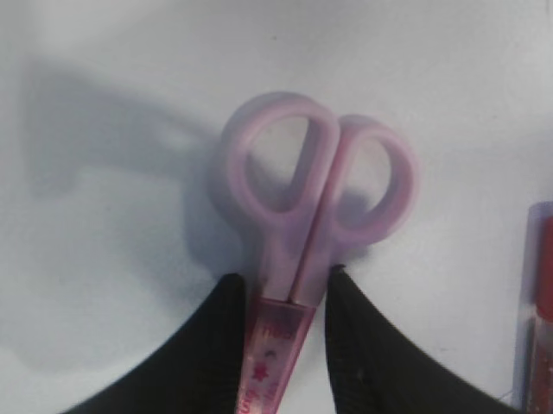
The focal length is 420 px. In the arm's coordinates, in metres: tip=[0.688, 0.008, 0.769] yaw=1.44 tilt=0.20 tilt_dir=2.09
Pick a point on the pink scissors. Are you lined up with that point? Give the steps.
Pink scissors: pixel (306, 237)
Spot straight below the gripper: (285, 305)
Error right in the picture ≈ 0.005 m
Error up in the picture ≈ 0.020 m
Picture right, in the arm's axes = (cos(yaw), sin(yaw)) = (cos(1.44), sin(1.44)) = (0.130, 0.991)
Picture up, in the arm's axes = (-sin(yaw), cos(yaw)) = (-0.991, 0.130)
Move = error right · picture right + error up · picture up = 0.005 · (0.130, 0.991) + 0.020 · (-0.991, 0.130) = (-0.019, 0.008) m
New position = tip + move = (0.688, 0.008) + (-0.019, 0.008) = (0.669, 0.016) m
Distance to move = √((-0.019)² + 0.008²) = 0.021 m
Lined up (within 0.02 m)? 0.021 ≥ 0.02, so no
